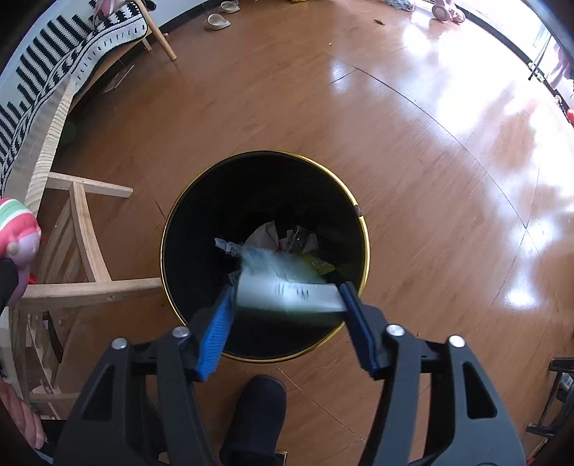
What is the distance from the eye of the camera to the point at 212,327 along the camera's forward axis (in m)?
0.081

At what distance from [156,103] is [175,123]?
24.0 centimetres

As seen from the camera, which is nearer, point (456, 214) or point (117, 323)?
point (456, 214)

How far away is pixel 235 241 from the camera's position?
1.322 feet

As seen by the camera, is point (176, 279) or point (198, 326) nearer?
point (198, 326)

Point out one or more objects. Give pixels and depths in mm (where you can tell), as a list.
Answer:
- blurred white packet [287,287]: 105 mm
- dark shoe [258,405]: 335 mm
- bin [362,229]: 213 mm
- toy [18,229]

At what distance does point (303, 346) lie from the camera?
0.675ft

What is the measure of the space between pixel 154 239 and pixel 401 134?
0.743 metres

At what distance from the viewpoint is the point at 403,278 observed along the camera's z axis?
0.430 meters

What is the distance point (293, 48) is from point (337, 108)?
412 millimetres

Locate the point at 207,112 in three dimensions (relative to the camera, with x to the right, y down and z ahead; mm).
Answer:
(-262, -401, 605)

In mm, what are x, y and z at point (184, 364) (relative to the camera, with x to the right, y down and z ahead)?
(-35, 44, 60)

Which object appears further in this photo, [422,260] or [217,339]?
[422,260]

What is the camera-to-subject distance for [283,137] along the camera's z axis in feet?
1.773

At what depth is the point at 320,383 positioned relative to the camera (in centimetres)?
40.4

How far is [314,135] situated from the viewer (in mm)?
530

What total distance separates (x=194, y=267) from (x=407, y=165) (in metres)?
0.526

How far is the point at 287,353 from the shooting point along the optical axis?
202 millimetres
